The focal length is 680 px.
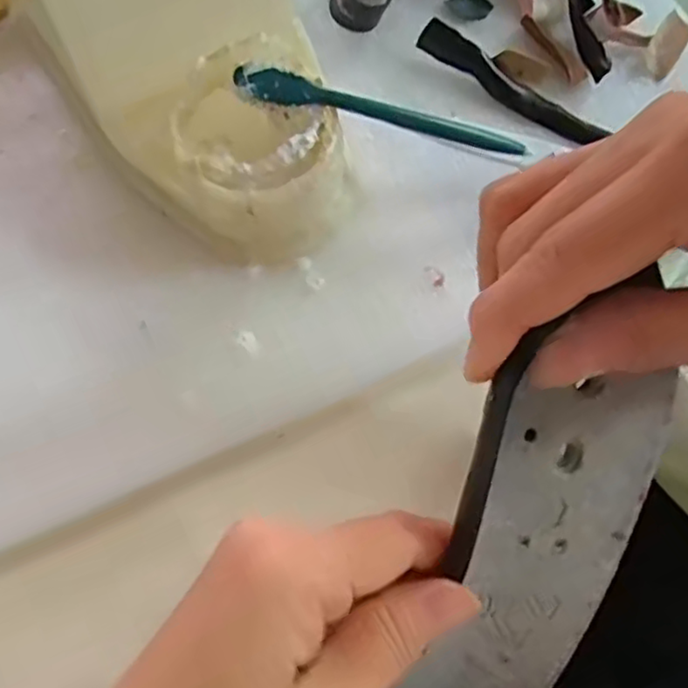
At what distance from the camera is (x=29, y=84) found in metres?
0.34

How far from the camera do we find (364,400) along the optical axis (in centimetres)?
29.0

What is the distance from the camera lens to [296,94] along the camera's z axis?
270mm

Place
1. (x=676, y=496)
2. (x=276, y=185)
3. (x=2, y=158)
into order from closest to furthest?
(x=276, y=185) < (x=2, y=158) < (x=676, y=496)

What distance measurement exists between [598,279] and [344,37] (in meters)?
0.25

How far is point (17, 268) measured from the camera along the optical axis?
0.30 m

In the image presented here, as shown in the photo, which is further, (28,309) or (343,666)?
(28,309)

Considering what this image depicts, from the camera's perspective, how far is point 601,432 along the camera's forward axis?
0.618ft

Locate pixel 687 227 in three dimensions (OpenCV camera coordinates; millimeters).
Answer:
(73, -25, 145)

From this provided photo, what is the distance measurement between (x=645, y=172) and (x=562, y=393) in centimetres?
6.2

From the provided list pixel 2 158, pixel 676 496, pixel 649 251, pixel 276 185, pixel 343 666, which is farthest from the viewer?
pixel 676 496

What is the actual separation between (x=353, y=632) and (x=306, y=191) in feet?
0.55

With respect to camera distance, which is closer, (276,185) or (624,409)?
(624,409)

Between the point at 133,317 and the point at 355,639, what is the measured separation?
17.2 centimetres

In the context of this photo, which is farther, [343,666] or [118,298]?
[118,298]

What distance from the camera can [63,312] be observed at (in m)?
0.29

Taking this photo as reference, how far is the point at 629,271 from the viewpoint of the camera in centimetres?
15.3

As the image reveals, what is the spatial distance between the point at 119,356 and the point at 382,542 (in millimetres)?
156

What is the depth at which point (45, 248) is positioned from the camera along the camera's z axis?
303 millimetres

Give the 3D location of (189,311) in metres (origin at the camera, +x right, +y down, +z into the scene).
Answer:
(-0.066, -0.014, 0.290)

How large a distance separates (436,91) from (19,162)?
20.3 cm

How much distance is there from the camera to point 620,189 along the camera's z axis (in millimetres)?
149

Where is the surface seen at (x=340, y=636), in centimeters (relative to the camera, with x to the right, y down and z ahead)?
(-0.1, 7.5, 17.5)
